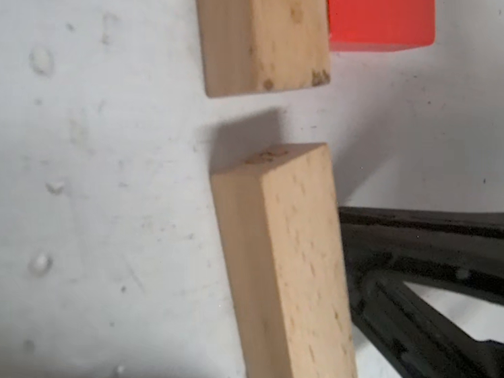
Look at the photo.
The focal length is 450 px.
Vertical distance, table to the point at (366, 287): 0.017 meters.
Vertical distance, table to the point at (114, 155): 0.000 meters.
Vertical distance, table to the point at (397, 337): 0.022 meters.
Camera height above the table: 0.069 meters.
